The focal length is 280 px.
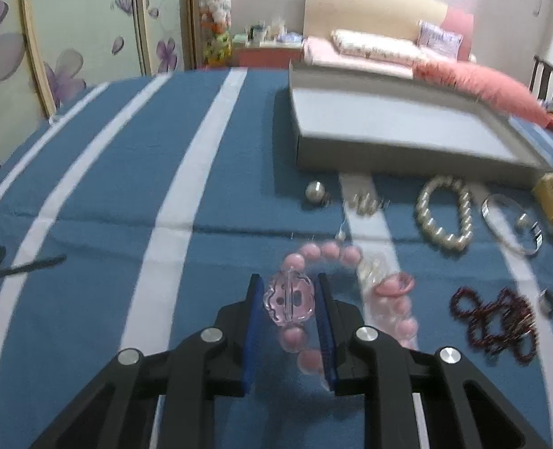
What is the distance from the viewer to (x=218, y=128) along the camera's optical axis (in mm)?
265

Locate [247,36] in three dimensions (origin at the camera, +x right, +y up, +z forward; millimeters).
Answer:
(-231, 1374, 1682)

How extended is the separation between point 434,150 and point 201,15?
2.114m

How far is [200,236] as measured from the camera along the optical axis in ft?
0.569

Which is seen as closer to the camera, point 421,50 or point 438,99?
point 438,99

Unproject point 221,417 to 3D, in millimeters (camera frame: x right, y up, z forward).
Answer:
(-26, -90, 104)

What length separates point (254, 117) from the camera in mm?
284

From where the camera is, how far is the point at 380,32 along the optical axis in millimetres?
1667

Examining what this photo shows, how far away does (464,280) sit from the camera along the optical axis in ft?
0.501

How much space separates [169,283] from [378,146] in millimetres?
175

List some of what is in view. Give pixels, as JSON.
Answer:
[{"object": "pink bead bracelet", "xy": [335, 255]}]

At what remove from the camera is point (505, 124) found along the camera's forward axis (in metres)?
0.288

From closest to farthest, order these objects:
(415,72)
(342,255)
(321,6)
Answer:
(342,255) → (415,72) → (321,6)

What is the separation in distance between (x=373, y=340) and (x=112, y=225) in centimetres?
18.5

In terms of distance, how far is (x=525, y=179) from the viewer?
21.2 centimetres

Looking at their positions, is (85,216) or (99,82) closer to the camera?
(85,216)

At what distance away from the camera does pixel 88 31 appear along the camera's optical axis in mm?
690

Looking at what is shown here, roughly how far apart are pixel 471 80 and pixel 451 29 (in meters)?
1.248
